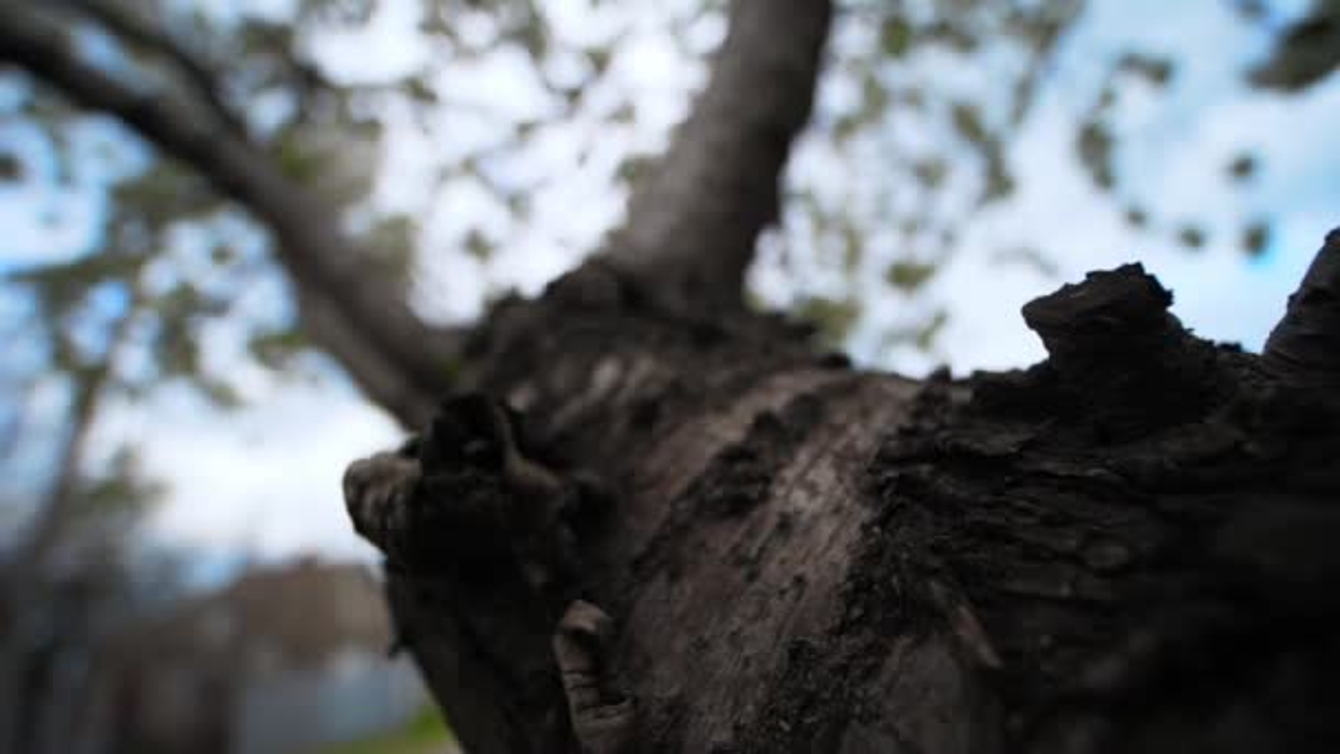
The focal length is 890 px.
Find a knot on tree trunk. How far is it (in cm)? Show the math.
Location: (1114, 358)
Endpoints: (988, 380), (1219, 369)
Size in pixels = √((1219 - 988)² + (380 - 369)²) = 231 px
Actual size ≈ 7.0 cm
Distance = focal length · actual size / size in pixels = 890 · 7.0 / 231 = 27.0 cm
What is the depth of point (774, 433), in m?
0.380
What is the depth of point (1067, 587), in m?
0.226
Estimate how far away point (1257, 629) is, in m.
0.184
